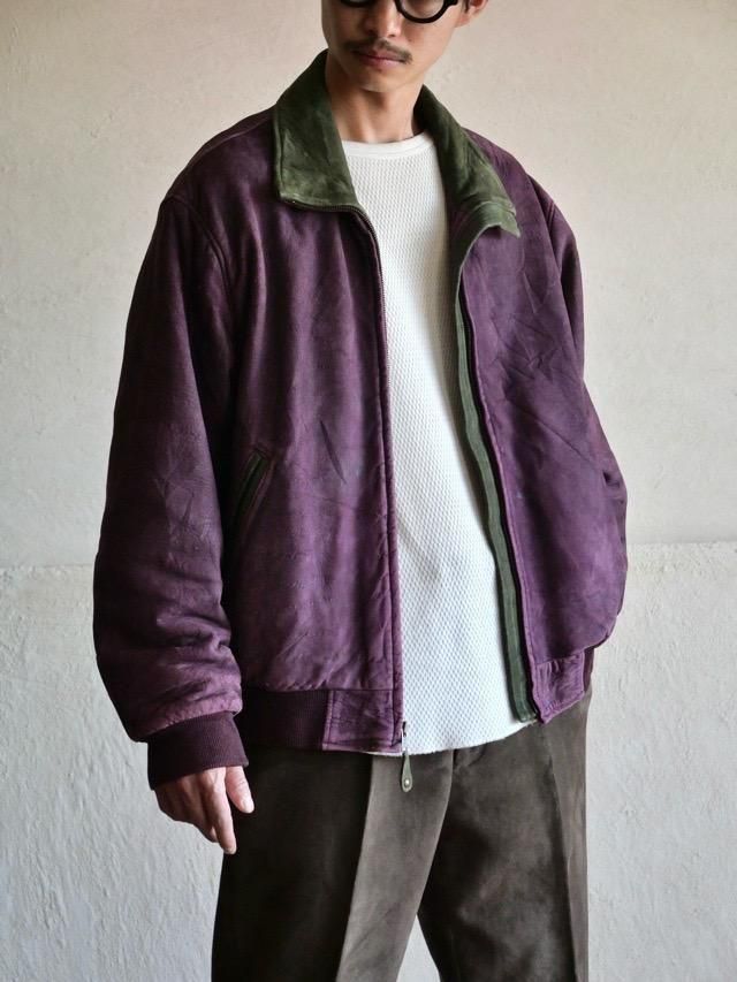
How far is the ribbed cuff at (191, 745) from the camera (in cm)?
272.0
